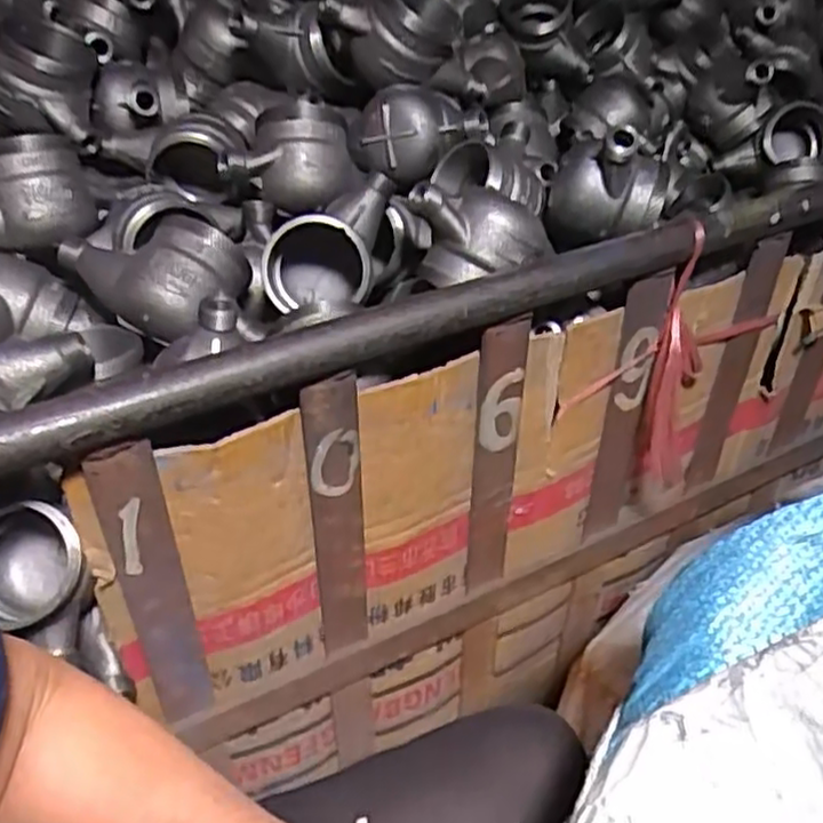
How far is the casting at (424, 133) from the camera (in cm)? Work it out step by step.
Opposite edges: (352, 153), (486, 118)
True size ≈ 12.6 cm
Size in the image = √((486 - 352)² + (153 - 118)²) = 138 px
Focal length ≈ 790 px
Distance = focal length · true size / size in the image = 790 · 12.6 / 138 = 72.1 cm
